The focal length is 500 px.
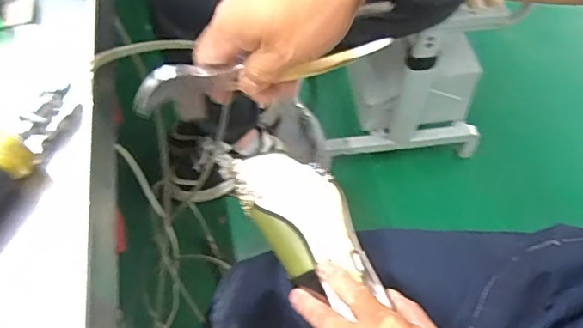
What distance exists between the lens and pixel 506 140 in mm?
1249

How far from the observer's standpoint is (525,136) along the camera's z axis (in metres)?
1.25

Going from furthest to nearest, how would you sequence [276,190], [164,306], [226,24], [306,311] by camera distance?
[164,306] → [276,190] → [306,311] → [226,24]

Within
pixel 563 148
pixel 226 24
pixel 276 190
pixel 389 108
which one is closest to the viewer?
pixel 226 24

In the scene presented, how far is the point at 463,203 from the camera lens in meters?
1.31

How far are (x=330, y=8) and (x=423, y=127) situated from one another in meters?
0.93

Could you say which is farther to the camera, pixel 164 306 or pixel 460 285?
pixel 164 306

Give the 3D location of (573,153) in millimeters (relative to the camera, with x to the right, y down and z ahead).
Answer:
(726, -28, 1283)

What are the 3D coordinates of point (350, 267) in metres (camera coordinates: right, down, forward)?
(0.053, 0.094, 0.452)

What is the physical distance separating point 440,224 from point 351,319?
0.96 meters

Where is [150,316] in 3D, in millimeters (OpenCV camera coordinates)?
(-275, 297, 971)

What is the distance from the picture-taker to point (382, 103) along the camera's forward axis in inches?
44.25

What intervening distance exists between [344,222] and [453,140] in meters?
0.82

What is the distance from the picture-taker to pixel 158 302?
3.278ft

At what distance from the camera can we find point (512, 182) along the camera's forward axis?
1.29 metres

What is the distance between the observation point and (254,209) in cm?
46.2

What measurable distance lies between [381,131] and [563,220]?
0.59 metres

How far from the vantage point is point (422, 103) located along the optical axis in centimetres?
112.7

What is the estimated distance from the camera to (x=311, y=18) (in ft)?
0.98

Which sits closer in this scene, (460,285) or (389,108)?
(460,285)

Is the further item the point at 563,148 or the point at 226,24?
the point at 563,148

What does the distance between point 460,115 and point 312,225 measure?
81.5cm

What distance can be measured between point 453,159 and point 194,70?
40.73 inches
